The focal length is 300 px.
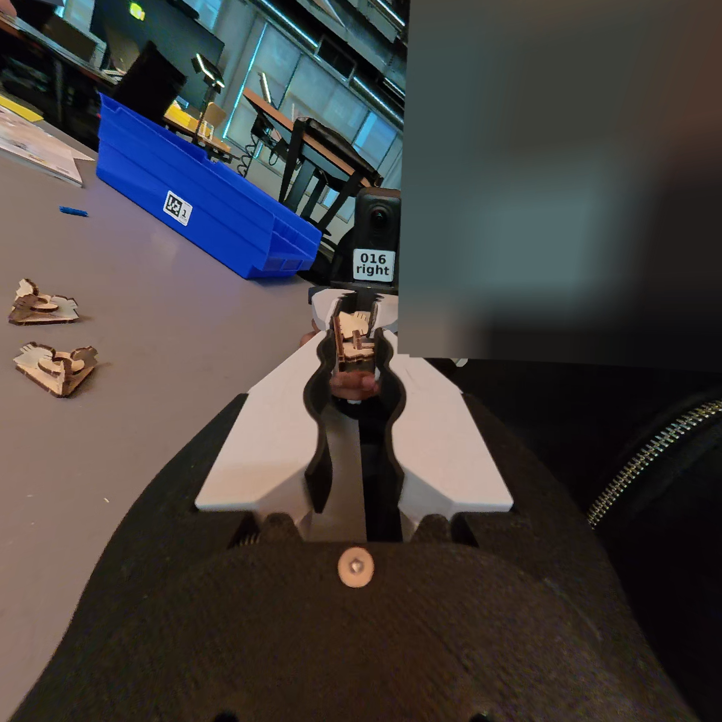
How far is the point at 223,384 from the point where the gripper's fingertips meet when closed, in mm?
138

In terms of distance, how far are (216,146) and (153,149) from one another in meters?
4.191

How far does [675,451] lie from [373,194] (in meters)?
0.250

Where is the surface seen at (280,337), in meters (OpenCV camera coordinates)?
(-0.095, -0.028, 0.359)

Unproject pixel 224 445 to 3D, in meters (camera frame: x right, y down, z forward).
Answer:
(-0.034, 0.021, 0.076)

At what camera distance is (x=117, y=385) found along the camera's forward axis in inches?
7.09

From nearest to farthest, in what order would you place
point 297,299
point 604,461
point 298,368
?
1. point 298,368
2. point 604,461
3. point 297,299

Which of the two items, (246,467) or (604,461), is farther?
(604,461)

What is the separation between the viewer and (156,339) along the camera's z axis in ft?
0.767

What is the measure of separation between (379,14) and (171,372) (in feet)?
16.864

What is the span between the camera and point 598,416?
0.168m

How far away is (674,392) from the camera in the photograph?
0.141m

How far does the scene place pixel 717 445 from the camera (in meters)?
0.120

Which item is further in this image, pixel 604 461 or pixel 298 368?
pixel 604 461

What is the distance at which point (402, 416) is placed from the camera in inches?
3.37

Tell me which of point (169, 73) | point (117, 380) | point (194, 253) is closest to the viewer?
point (117, 380)

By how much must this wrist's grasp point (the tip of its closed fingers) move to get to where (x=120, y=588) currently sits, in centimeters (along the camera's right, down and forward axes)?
(-4.0, 5.3, -10.2)

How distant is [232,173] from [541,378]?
25.95 inches

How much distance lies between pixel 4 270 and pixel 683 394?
0.398m

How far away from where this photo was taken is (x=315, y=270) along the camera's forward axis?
1.911m

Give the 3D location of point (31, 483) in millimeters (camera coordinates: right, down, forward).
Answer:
(-133, 49, 122)

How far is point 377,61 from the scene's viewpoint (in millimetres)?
4120

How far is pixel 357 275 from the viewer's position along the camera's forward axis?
0.297 m

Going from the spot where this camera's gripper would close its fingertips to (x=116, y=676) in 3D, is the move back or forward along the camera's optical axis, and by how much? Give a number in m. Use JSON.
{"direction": "back", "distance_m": 0.113}

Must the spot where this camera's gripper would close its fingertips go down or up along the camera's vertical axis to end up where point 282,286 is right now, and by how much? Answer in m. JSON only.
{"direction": "up", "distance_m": 0.114}

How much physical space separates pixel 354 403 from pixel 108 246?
291 mm

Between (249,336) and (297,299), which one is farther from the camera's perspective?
(297,299)
